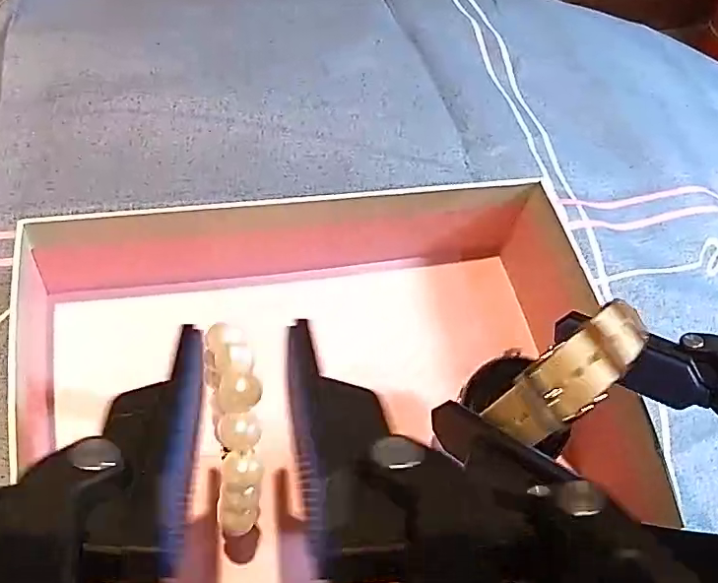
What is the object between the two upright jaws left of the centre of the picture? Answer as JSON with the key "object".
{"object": "string of pearl-like beads"}

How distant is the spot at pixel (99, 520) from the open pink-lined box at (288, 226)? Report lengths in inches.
6.0 inches

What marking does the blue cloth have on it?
It has thin pink and white lines running across it.

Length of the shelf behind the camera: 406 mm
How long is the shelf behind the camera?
406 mm

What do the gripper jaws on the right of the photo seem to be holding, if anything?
They seem to be holding a watch with a gold-coloured metal band.

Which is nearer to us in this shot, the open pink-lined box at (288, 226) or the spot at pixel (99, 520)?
the spot at pixel (99, 520)

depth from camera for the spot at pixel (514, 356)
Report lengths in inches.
9.5 inches

